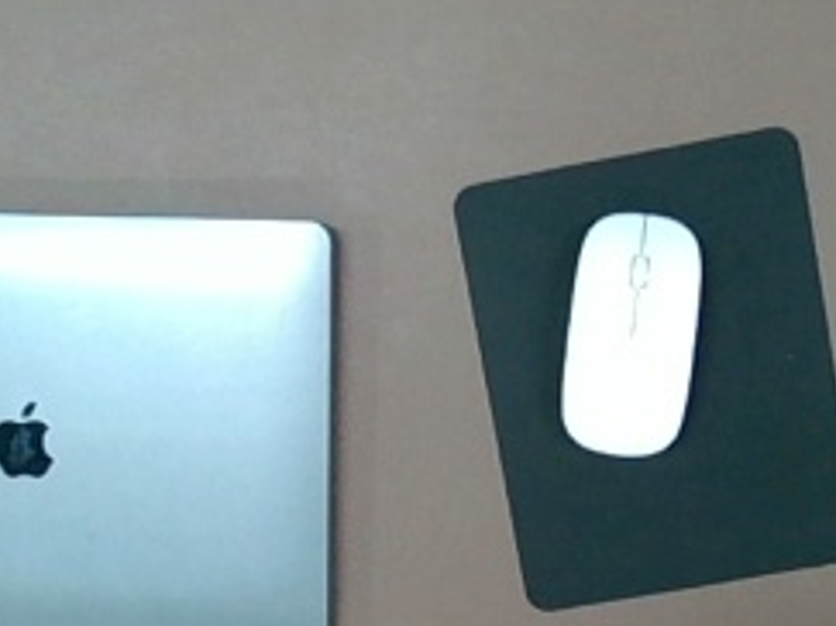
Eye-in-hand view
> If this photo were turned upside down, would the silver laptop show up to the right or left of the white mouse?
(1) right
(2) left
(1)
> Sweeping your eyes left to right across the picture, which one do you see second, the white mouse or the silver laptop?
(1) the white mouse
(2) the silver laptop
(1)
